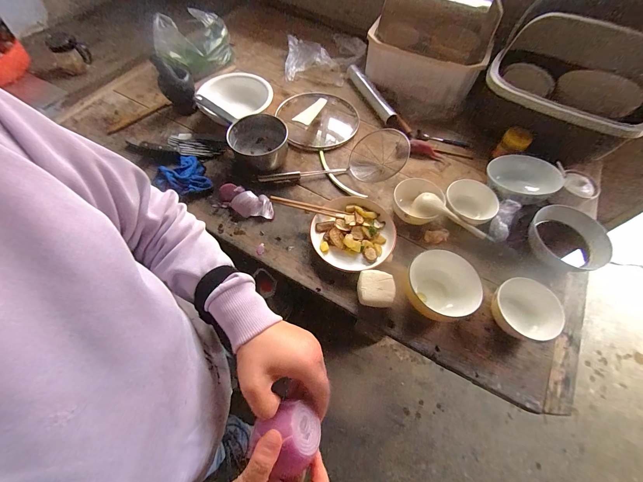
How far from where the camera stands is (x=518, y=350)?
24.16 inches

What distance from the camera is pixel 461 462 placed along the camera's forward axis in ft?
3.675

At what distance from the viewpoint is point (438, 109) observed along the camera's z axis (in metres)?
0.979

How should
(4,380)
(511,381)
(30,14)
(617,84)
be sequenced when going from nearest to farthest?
(4,380), (511,381), (617,84), (30,14)

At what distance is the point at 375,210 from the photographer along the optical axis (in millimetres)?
761

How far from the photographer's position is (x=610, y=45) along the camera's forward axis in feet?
2.734

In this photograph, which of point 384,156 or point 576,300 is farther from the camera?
point 384,156

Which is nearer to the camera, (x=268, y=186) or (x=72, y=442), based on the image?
(x=72, y=442)

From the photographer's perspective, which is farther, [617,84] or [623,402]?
[623,402]

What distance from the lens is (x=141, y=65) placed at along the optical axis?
1.072m

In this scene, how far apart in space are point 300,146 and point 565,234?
772mm

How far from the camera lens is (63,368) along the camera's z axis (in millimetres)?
175

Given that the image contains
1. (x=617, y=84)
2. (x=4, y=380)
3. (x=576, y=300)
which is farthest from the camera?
(x=617, y=84)

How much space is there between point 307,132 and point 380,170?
285 mm

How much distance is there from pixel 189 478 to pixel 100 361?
161 mm

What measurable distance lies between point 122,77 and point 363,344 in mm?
1458

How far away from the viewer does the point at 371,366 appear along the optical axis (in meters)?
1.301

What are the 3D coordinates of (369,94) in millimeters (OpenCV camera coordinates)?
(178, -539, 1040)

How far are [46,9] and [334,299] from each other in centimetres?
172.7

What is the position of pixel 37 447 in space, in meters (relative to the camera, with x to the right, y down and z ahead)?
(-0.161, 0.117, 0.160)

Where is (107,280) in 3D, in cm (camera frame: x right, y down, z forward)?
(-15.3, 2.8, 20.2)

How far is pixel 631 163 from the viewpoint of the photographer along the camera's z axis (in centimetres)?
119.9

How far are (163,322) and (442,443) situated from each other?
1.337 m
